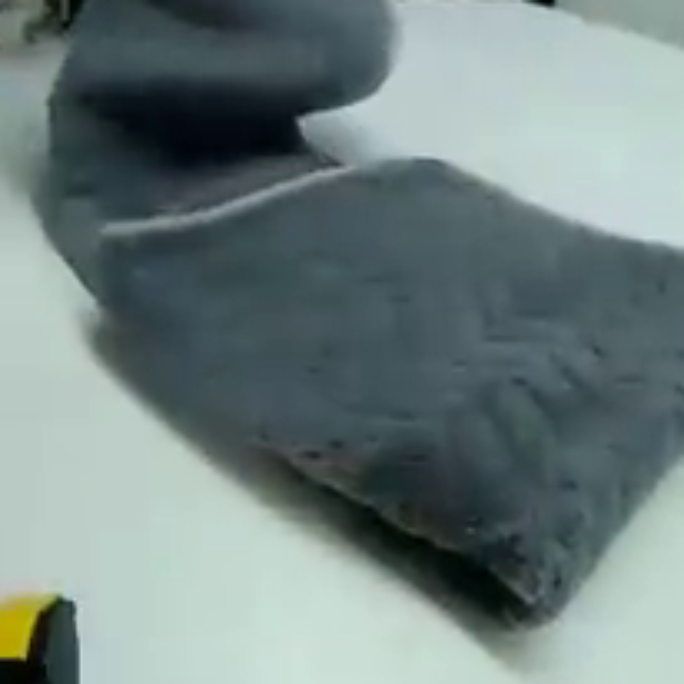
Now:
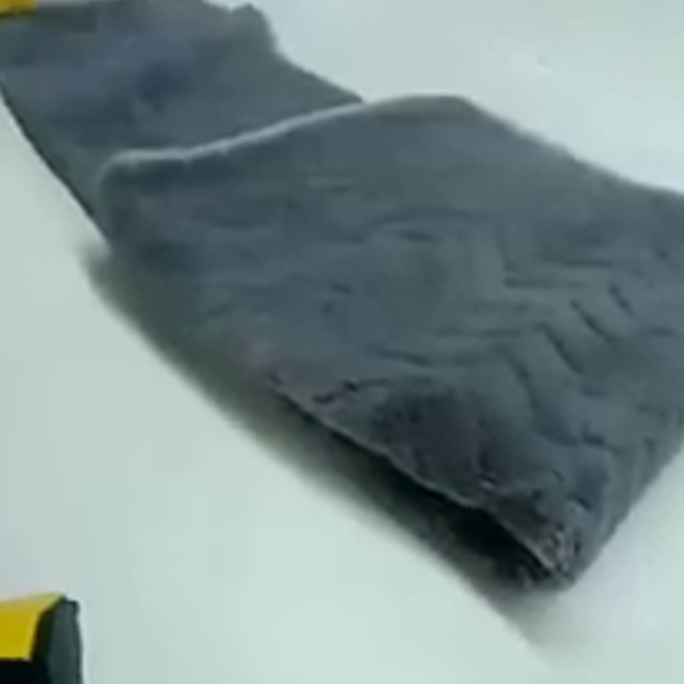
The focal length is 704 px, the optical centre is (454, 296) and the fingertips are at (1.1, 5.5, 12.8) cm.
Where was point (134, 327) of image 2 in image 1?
[129, 389]
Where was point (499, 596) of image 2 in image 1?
[484, 634]
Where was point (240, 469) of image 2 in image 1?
[233, 521]
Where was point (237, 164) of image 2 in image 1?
[225, 231]
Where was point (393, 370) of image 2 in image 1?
[378, 425]
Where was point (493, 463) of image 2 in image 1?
[474, 509]
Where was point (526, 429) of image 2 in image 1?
[505, 476]
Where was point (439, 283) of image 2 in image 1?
[421, 341]
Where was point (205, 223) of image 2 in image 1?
[197, 289]
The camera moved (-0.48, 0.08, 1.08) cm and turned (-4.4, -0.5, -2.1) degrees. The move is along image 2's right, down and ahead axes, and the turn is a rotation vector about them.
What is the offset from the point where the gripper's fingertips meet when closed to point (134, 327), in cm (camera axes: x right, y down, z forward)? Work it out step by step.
Match in image 1: (129, 389)
Lens distortion: too large to triangulate
Depth ~ 22.0 cm
Right of the camera ~ -10.8 cm
Down from the camera ~ 1.0 cm
From the fingertips = (right, down, depth) - fingertips = (-10.8, 1.0, 22.0) - (1.1, 5.5, 12.8) = (-11.9, -4.5, 9.2) cm
Between the fingers? no
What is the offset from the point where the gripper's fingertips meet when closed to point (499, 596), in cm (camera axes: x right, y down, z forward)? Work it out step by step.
Match in image 1: (484, 634)
Lens distortion: too large to triangulate
Depth ~ 16.0 cm
Right of the camera ~ 1.1 cm
Down from the camera ~ 7.3 cm
From the fingertips = (right, down, depth) - fingertips = (1.1, 7.3, 16.0) - (1.1, 5.5, 12.8) = (0.0, 1.8, 3.2) cm
Between the fingers? no
